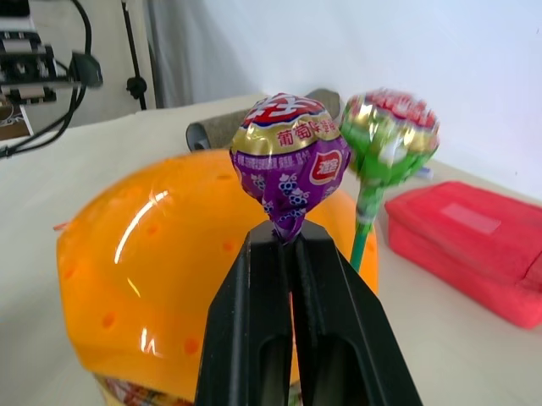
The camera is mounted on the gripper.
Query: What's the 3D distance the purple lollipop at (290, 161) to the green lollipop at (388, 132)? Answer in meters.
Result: 0.029
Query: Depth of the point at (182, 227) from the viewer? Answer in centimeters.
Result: 13.5
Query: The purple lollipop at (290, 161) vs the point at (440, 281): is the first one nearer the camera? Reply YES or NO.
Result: YES
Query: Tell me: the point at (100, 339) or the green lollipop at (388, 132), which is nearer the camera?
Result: green lollipop at (388, 132)
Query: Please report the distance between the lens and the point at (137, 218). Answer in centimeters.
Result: 14.5
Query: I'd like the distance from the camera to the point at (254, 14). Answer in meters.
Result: 0.886
